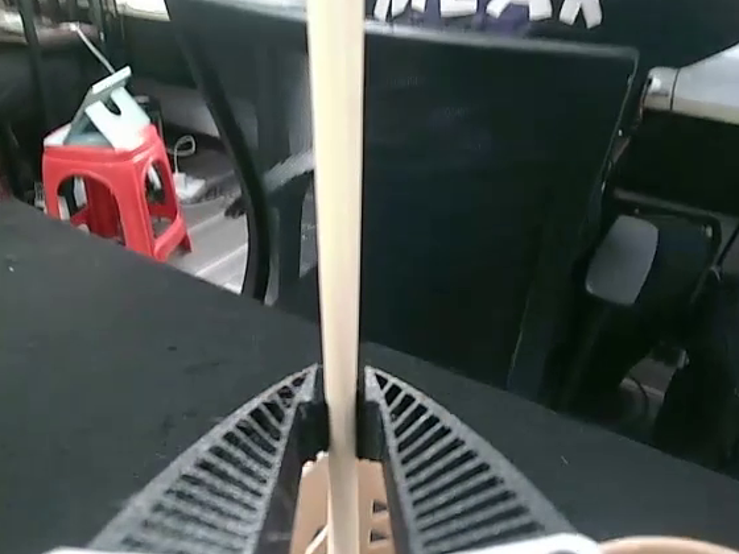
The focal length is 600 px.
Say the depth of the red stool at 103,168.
51.6 inches.
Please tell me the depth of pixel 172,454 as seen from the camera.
13.8 inches.
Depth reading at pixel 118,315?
17.8 inches.
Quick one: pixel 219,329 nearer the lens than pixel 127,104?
Yes.
